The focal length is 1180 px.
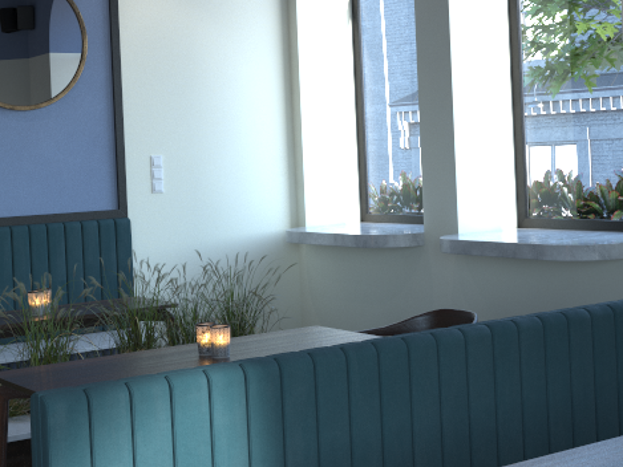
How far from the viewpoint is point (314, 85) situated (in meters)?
8.22

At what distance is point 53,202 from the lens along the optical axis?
7304mm

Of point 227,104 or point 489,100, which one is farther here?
point 227,104

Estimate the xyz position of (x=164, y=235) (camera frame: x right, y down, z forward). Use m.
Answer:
(-0.96, 0.01, 7.73)

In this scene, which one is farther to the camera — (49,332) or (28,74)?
(28,74)

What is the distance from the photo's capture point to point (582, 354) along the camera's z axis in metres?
3.85

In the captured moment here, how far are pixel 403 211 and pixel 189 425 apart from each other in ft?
17.0

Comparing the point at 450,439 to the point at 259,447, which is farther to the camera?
the point at 450,439

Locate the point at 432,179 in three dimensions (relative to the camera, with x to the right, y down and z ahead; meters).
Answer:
(0.72, -0.32, 7.04)

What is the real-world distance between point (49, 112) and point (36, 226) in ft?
2.33

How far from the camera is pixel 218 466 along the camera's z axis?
310 cm

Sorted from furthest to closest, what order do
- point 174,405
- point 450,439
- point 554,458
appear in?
1. point 450,439
2. point 174,405
3. point 554,458

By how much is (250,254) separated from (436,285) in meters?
1.56

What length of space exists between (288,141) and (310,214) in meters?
0.53

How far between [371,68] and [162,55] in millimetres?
1517

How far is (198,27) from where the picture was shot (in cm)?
782

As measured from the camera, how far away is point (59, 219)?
7.30 metres

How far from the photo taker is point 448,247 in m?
6.51

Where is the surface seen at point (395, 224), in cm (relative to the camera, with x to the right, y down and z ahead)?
(57, -6, 798)

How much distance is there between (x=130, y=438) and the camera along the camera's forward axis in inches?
117

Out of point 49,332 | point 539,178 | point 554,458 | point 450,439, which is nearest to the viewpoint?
point 554,458

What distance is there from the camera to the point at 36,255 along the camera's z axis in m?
7.17

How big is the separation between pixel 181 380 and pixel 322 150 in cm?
534
